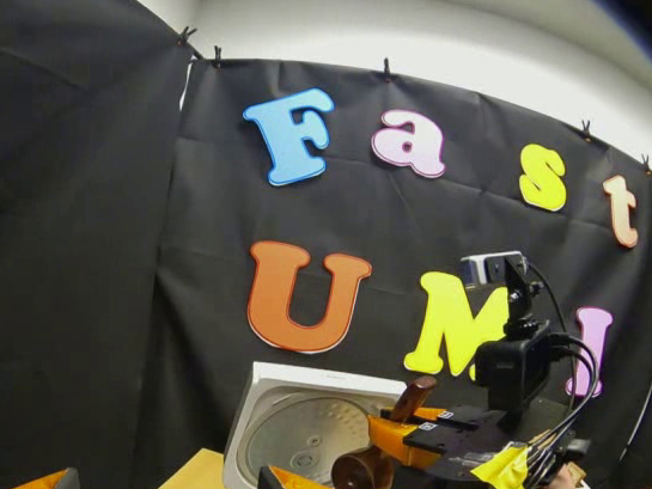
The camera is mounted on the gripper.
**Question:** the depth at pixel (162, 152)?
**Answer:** 99.6 cm

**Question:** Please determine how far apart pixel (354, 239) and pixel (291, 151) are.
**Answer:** 34.9 cm

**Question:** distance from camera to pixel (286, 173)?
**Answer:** 111.1 cm

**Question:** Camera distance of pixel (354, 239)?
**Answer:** 107.4 cm

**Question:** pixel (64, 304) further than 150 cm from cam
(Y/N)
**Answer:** N

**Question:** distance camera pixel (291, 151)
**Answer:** 112.6 cm

